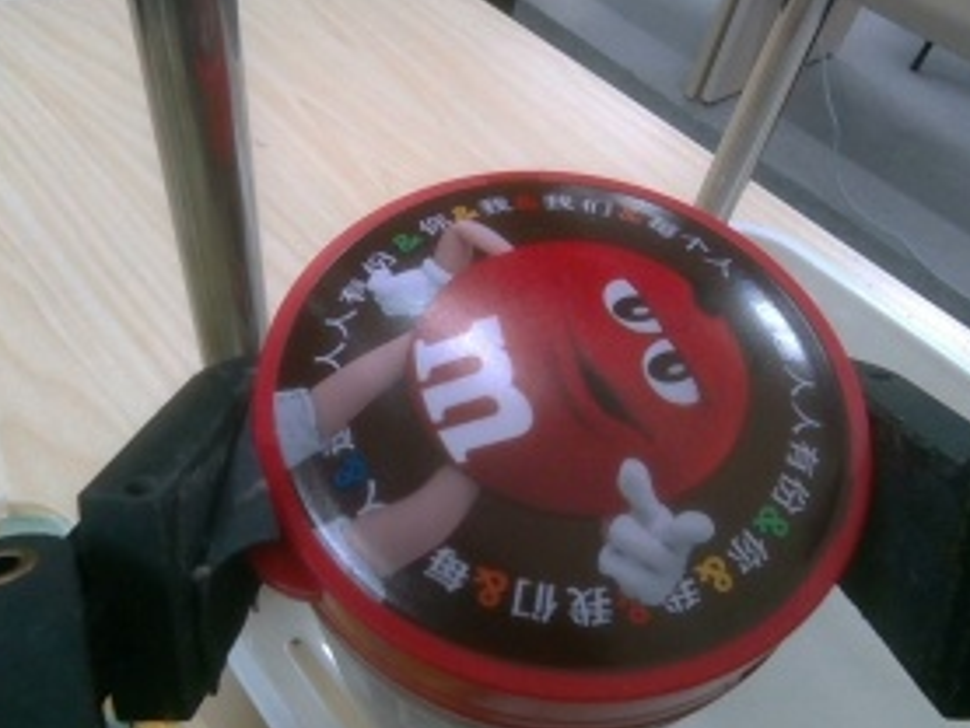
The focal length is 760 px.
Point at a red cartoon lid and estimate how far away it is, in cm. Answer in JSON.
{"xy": [562, 428], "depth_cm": 7.6}
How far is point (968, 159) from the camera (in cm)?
181.1
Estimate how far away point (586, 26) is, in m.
1.979
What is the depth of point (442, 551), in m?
0.069
